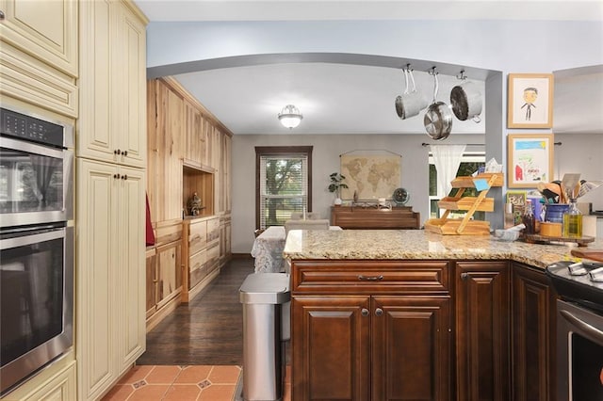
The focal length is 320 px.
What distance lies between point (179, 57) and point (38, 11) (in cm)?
102

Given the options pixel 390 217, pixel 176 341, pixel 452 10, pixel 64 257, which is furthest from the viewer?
pixel 390 217

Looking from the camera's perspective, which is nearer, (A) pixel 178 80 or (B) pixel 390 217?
(A) pixel 178 80

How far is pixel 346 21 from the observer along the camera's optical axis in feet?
7.35

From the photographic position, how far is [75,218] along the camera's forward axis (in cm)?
157

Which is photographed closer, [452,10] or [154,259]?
[452,10]

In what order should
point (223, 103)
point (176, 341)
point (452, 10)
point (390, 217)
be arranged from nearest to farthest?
point (452, 10)
point (176, 341)
point (223, 103)
point (390, 217)

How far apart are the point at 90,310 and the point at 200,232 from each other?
8.42 ft

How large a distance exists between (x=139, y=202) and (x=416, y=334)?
6.17 feet

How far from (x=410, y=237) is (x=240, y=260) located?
4.66 meters

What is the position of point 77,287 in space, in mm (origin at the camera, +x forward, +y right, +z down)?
(1563, -1096, 427)

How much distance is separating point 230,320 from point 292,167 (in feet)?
12.9

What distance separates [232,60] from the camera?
2338mm

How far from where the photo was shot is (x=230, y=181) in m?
6.33

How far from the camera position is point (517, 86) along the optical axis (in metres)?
2.24

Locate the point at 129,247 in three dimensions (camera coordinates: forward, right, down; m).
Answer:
(2.02, -1.09, 0.29)

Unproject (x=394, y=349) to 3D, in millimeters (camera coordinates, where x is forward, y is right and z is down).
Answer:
(1566, 455, 733)

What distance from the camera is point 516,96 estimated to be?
2242 mm

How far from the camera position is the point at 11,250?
1189mm

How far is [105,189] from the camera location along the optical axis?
5.84 ft

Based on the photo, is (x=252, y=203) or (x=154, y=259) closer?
(x=154, y=259)

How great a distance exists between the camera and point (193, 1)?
2041 millimetres

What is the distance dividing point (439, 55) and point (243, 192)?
4.84 m
